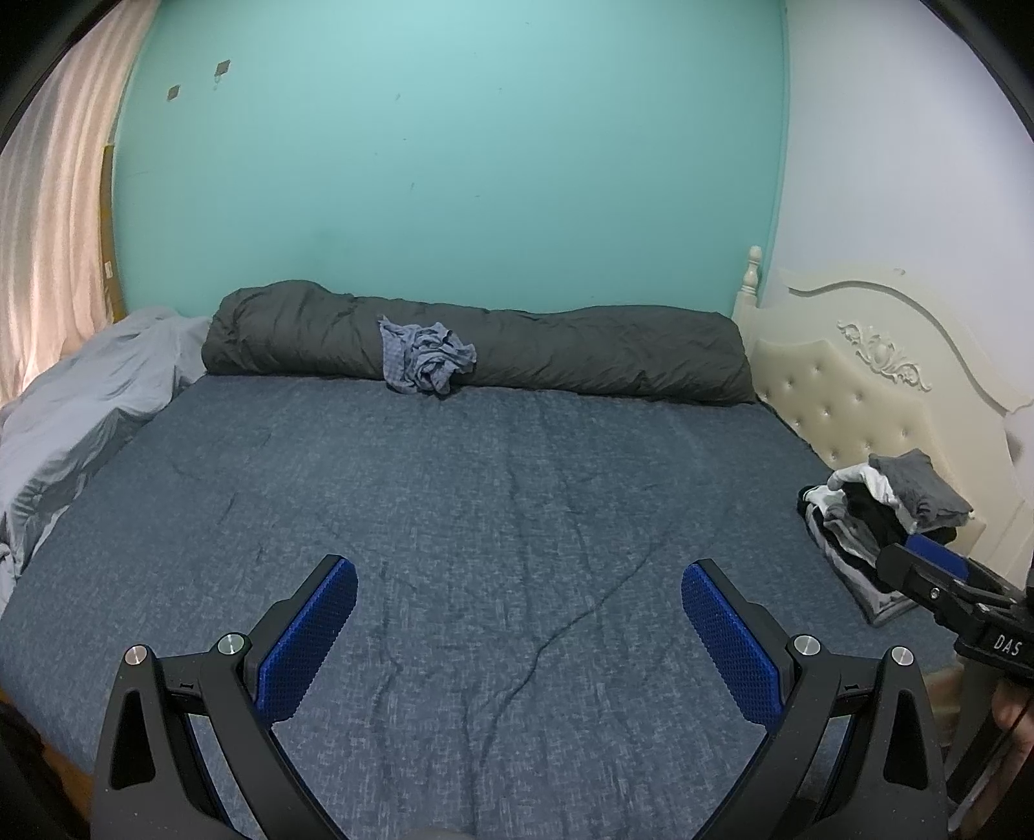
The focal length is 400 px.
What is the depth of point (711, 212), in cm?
119.2
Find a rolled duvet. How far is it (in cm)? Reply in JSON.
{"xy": [582, 353], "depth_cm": 115.0}
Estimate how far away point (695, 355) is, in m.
1.159
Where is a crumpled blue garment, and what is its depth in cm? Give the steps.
Pixel: (424, 356)
Edge pixels: (382, 354), (475, 363)
Span in pixels = sqrt((475 - 382)^2 + (363 - 354)^2) = 93 px
Real span: about 25.8 cm
Distance = focal length * real span / span in pixels = 400 * 25.8 / 93 = 111.0 cm
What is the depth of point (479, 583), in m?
0.581
